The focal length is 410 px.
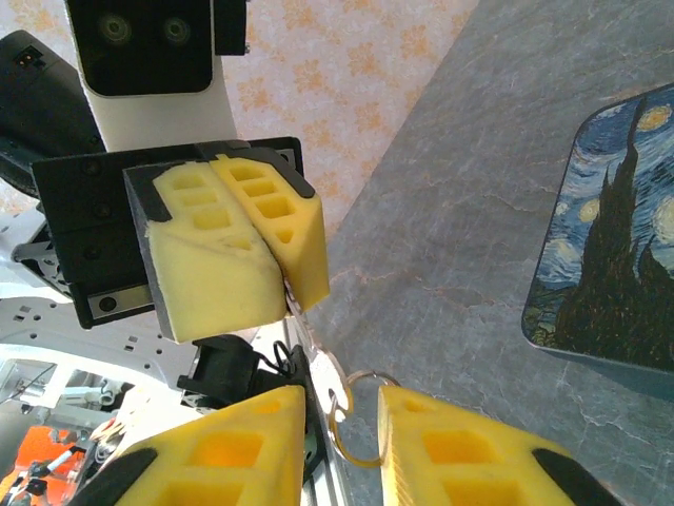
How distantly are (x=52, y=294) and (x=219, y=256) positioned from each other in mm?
269

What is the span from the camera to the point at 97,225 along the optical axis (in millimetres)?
144

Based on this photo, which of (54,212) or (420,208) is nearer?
(54,212)

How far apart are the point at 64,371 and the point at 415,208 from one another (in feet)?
2.65

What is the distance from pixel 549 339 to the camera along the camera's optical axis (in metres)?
0.18

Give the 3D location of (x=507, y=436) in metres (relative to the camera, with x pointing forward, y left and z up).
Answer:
(0.068, -0.027, -0.031)

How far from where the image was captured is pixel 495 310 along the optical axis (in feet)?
1.03

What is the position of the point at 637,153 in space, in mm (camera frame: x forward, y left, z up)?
(180, -131, 42)

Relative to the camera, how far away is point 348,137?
2.362ft

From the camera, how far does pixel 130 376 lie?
1.415 feet

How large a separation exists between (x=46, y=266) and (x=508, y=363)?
316 mm

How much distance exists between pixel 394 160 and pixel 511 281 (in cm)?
34.5

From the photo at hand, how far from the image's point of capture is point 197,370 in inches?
17.40

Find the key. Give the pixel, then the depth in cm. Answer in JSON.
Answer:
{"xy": [319, 358], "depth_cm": 9.5}

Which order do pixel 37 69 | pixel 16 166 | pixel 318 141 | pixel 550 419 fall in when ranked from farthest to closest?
pixel 318 141, pixel 550 419, pixel 16 166, pixel 37 69

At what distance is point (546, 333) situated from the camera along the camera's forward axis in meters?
0.18

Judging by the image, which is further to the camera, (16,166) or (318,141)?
(318,141)

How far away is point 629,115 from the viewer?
19.3 cm
